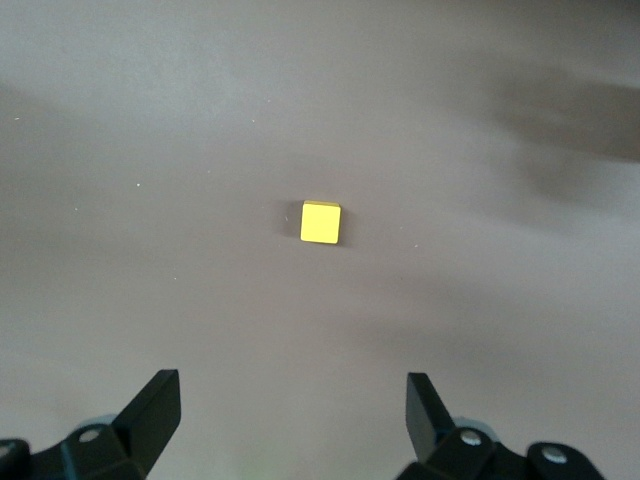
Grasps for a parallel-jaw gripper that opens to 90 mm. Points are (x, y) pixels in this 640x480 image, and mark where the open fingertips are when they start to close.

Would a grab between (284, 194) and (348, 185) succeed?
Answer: No

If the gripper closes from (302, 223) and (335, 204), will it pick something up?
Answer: No

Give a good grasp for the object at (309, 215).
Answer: [[296, 219], [346, 222]]

